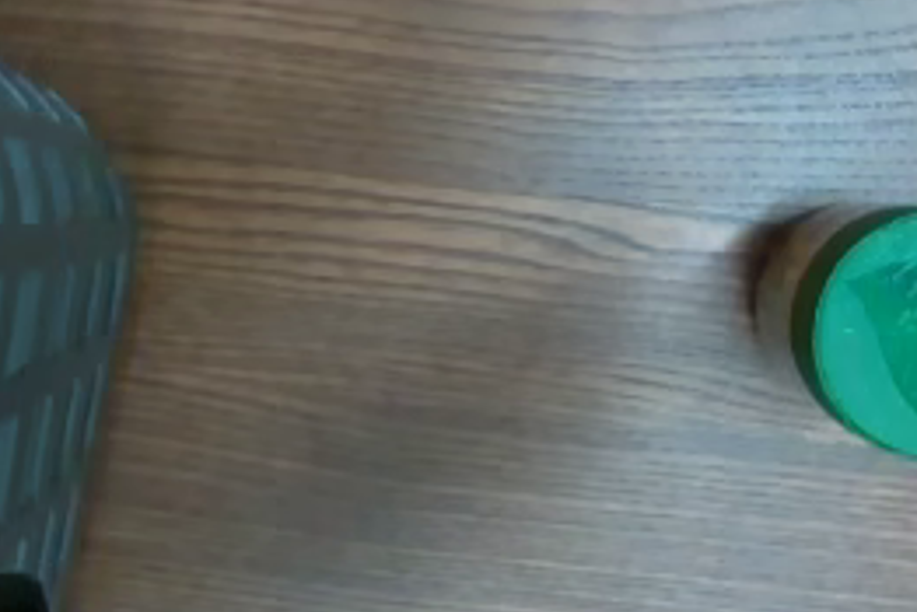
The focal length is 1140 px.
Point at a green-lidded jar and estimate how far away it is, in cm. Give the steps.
Location: (904, 292)
Endpoints: (908, 208), (908, 456)
Apparent size = 456 - 208 = 248 px
True size ≈ 6.4 cm
Depth = focal length × true size / apparent size = 1140 × 6.4 / 248 = 29.4 cm
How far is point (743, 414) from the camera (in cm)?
37.6
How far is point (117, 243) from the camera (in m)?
0.328
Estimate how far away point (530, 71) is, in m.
0.368
